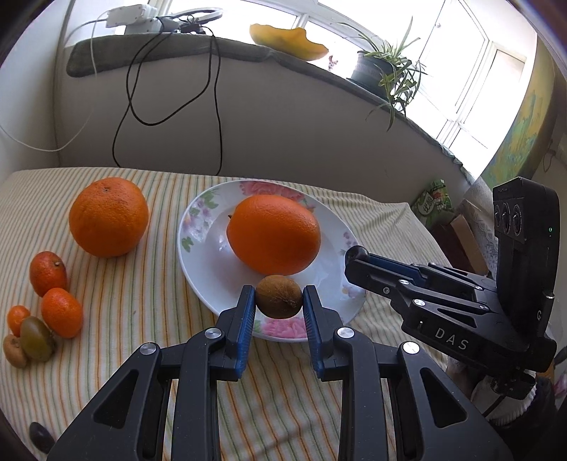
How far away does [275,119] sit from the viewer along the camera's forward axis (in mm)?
406

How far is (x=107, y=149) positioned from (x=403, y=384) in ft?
1.765

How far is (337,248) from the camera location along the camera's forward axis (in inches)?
8.74

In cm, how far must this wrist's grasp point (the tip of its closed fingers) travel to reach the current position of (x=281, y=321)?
2.9

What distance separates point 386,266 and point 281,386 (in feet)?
0.392

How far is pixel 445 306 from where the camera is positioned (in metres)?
0.088

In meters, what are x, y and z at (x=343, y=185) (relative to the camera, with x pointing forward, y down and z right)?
(0.596, -0.143, 0.184)

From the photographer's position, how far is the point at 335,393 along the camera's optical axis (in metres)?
0.131

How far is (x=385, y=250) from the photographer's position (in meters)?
0.289

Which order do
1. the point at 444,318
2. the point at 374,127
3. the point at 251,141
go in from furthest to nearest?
the point at 374,127 > the point at 251,141 > the point at 444,318

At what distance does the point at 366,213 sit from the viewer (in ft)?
1.104

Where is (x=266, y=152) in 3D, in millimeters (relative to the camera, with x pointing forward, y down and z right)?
(463, -186, -29)

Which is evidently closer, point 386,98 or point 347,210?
point 347,210

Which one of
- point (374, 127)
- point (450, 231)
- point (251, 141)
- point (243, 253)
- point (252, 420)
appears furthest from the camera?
point (450, 231)

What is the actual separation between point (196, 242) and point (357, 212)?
0.831 ft

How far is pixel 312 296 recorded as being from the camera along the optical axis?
0.105 meters

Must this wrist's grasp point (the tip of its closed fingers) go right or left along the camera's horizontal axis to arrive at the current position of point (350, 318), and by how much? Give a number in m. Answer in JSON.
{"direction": "right", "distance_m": 0.054}

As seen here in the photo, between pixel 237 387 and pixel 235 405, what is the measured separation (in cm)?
1.4

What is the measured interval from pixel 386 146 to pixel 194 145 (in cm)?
49.7

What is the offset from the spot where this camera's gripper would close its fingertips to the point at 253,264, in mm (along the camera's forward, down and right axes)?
(32, -13, -19)

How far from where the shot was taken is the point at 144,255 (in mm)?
161

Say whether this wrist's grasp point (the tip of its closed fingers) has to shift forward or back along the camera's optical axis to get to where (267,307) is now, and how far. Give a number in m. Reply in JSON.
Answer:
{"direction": "back", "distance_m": 0.022}

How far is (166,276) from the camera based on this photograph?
6.21 inches

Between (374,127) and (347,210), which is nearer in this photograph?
(347,210)

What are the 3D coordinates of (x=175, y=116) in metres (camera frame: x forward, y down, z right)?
(0.338, -0.229, -0.198)

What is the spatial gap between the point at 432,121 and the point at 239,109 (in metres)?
1.799

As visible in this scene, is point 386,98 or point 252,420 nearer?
point 252,420
